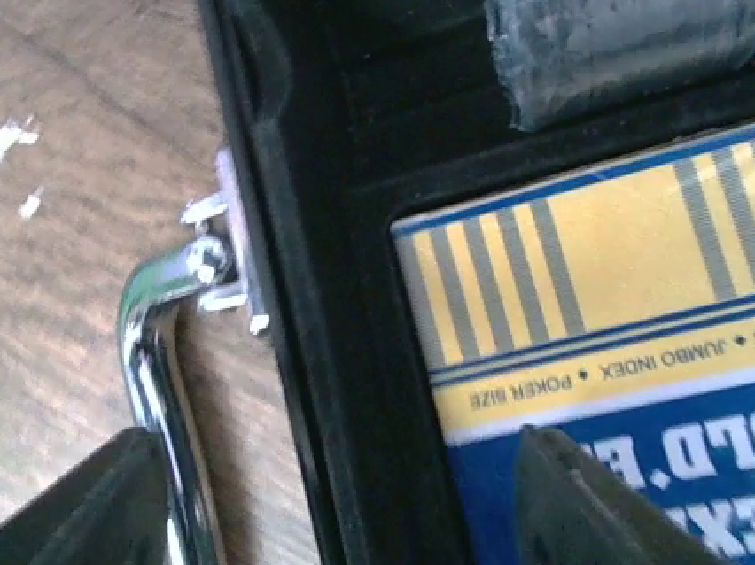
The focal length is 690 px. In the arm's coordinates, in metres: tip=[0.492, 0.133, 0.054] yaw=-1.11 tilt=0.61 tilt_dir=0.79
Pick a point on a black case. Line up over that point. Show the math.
Black case: at (348, 45)
Spot straight below the gripper: (343, 470)
Error right in the image ≈ -0.003 m
Error up in the image ≈ 0.068 m
Image right, in the arm's axes = (cos(yaw), sin(yaw)) = (cos(-1.11), sin(-1.11)) = (0.445, -0.896)
Image up, in the arm's axes = (-sin(yaw), cos(yaw)) = (0.896, 0.445)
Move = error right × image right + error up × image up = -0.003 × (0.445, -0.896) + 0.068 × (0.896, 0.445) = (0.060, 0.033) m
Goal = tip + move = (0.492, 0.133) + (0.060, 0.033) = (0.552, 0.166) m
Length of the move = √(0.060² + 0.033²) = 0.068 m
Lined up to begin with (within 0.02 m)? 0.068 ≥ 0.02, so no
